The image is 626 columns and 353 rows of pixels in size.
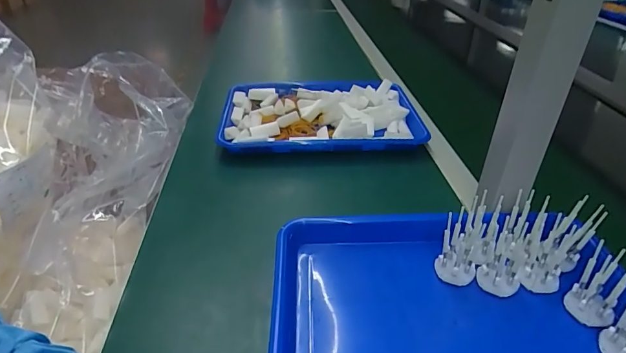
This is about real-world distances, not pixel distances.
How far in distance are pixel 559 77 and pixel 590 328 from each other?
22.9 cm

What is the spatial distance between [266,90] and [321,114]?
148mm

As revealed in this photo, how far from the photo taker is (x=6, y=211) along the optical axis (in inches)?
18.15

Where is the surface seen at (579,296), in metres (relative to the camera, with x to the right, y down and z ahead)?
(0.243, 0.110, 0.369)

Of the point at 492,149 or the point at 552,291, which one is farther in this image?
the point at 492,149

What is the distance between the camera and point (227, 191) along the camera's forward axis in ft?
1.81

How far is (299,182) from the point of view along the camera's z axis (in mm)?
580

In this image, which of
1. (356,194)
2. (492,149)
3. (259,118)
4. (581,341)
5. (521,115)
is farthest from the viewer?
(259,118)

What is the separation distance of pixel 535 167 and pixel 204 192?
16.08 inches

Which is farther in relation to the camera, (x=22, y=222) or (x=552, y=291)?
(x=22, y=222)

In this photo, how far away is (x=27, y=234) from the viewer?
0.51m

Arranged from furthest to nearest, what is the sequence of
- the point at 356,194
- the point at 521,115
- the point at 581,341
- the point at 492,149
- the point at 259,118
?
the point at 259,118 > the point at 356,194 > the point at 492,149 > the point at 521,115 > the point at 581,341

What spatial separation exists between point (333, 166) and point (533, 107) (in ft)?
0.94

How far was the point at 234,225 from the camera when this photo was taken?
49.2 cm

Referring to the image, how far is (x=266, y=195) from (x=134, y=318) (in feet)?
0.71

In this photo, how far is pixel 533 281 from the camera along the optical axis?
39.3 centimetres

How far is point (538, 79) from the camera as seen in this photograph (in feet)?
1.26

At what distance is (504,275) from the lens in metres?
0.39

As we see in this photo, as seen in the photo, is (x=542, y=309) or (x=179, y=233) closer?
(x=542, y=309)

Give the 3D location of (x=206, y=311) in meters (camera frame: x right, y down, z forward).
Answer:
(-0.106, 0.134, 0.403)

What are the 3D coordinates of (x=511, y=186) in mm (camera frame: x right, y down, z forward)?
(212, 11, 432)

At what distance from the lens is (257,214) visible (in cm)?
51.4

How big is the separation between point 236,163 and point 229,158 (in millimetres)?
14
